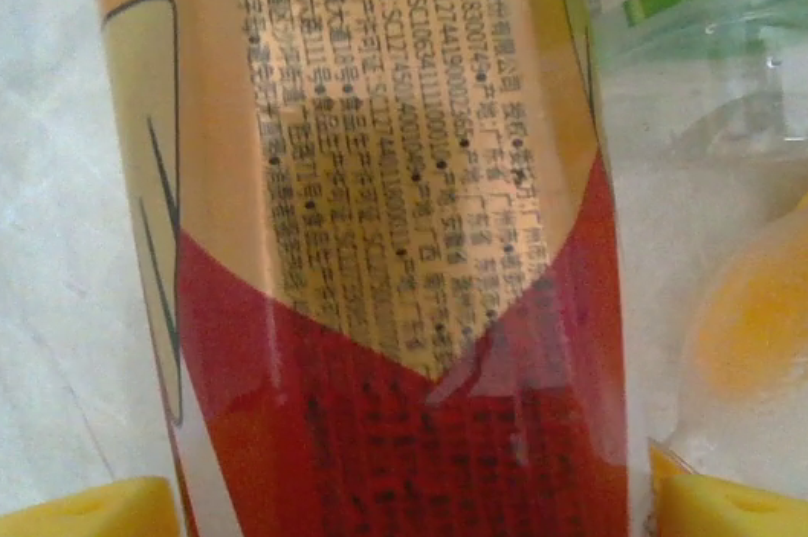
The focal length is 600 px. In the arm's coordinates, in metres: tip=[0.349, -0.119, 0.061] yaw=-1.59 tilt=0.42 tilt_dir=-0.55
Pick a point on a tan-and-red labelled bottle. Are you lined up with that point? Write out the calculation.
Tan-and-red labelled bottle: pixel (388, 218)
Where the gripper would land: (414, 507)
Error right in the image ≈ -0.008 m
Error up in the image ≈ 0.045 m
Image right, in the arm's axes = (cos(yaw), sin(yaw)) = (cos(-1.59), sin(-1.59)) = (-0.019, -1.000)
Image up, in the arm's axes = (-sin(yaw), cos(yaw)) = (1.000, -0.019)
Move = error right * image right + error up * image up = -0.008 * (-0.019, -1.000) + 0.045 * (1.000, -0.019) = (0.045, 0.007) m
Goal = tip + move = (0.349, -0.119) + (0.045, 0.007) = (0.394, -0.112) m
Distance to move = sqrt(0.045^2 + 0.007^2) = 0.046 m
Lined up (within 0.02 m)? 0.046 >= 0.02, so no
